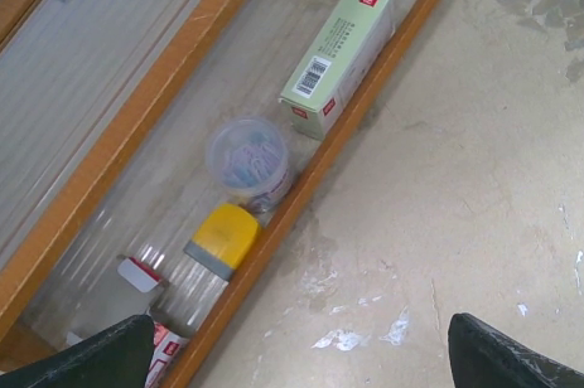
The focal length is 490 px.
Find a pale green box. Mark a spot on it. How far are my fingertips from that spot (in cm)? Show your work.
Where the fingertips would meet: pixel (299, 326), depth ~ 14.8 cm
Pale green box: pixel (358, 30), depth ~ 35.8 cm
Forward = object depth - fingertip depth = 35.8 - 14.8 = 21.0 cm
Right of the fingertips ~ 3.2 cm
Down from the fingertips ~ -18.1 cm
Distance = sqrt(forward**2 + right**2 + down**2) = sqrt(21.0**2 + 3.2**2 + (-18.1)**2) = 27.9 cm
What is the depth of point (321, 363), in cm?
35.7
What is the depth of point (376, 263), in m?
0.369
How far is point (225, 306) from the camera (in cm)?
35.5
